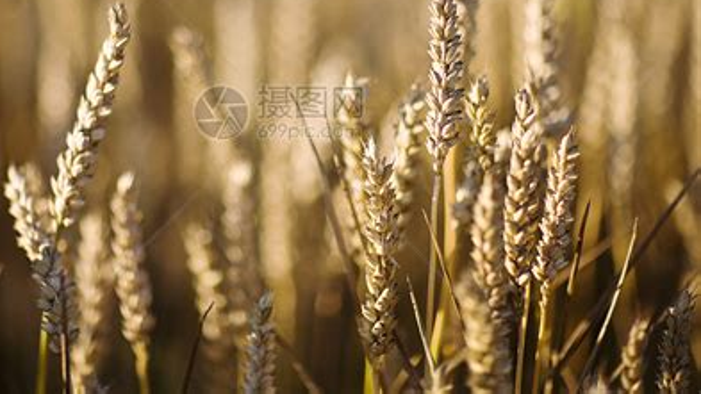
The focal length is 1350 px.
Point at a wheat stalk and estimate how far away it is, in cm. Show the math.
Position in the image: (90, 122)
Edge pixels: (59, 227), (123, 6)
Size in the image = √((123 − 59)² + (227 − 6)²) = 230 px
True size ≈ 9.0 cm
Distance = focal length × true size ÷ size in the image = 1350 × 9.0 ÷ 230 = 52.8 cm
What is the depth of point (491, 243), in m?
0.513
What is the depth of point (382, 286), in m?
0.522
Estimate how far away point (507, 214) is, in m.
0.511
